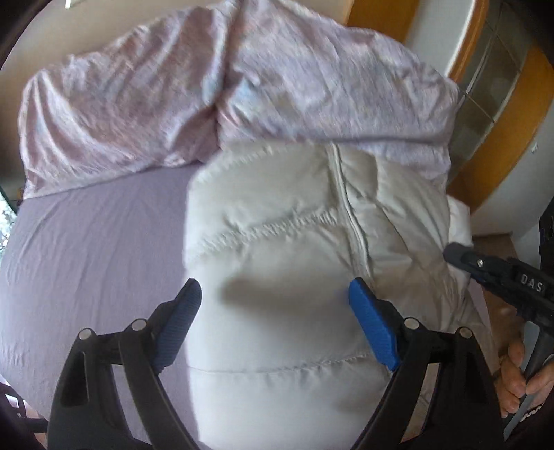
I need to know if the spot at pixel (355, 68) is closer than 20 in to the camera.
Yes

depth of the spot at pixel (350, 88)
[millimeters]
Along the camera's viewing axis, the spot at pixel (350, 88) is 291 mm out.

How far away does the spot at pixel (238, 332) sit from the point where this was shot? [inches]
The spot at pixel (238, 332) lies at roughly 4.6 in from the camera.

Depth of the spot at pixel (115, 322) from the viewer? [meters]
The camera is separated from the spot at pixel (115, 322) by 0.198 m.

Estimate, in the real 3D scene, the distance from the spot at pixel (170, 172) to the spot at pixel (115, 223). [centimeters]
In the real scene, the spot at pixel (170, 172) and the spot at pixel (115, 223) are separated by 14.1 cm, point to point.

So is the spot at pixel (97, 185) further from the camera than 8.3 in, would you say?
Yes

